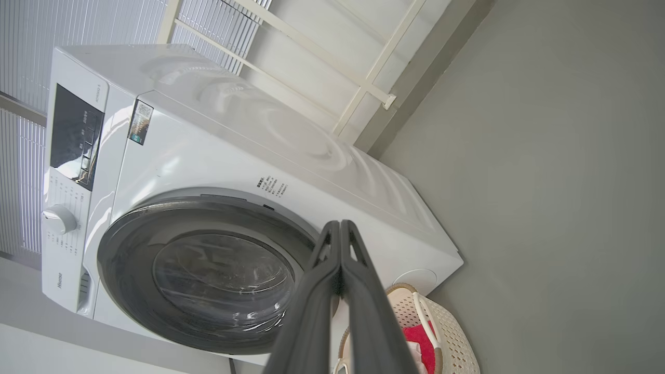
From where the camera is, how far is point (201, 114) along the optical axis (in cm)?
44.3

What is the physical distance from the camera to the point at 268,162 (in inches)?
17.57

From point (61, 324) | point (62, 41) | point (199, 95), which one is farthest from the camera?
point (61, 324)

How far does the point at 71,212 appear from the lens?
473 mm

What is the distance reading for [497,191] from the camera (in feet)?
2.09

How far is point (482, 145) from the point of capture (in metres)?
0.75

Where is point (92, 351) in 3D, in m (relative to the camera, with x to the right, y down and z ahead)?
(-1.518, 0.920, 1.555)

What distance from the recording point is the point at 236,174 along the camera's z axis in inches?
17.72

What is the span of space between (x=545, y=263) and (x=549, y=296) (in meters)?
0.06

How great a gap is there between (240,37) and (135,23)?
533 mm

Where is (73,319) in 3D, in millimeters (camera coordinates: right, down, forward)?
(-1668, 729, 1579)

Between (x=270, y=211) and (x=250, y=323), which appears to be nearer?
(x=270, y=211)

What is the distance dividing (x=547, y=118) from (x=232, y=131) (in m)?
0.72

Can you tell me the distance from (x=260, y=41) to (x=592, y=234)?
1.48 m

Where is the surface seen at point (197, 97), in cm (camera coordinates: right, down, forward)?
(-25.6, -21.1, 48.5)

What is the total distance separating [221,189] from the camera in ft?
1.51

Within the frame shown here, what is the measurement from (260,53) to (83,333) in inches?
81.22

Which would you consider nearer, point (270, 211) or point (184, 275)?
point (270, 211)

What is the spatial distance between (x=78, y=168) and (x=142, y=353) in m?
1.89

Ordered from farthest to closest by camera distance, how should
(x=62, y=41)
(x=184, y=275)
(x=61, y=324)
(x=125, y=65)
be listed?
1. (x=61, y=324)
2. (x=62, y=41)
3. (x=184, y=275)
4. (x=125, y=65)

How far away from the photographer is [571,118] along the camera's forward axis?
0.55 metres

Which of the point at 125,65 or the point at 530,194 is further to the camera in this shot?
the point at 530,194

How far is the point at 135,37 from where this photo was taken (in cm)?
125.3
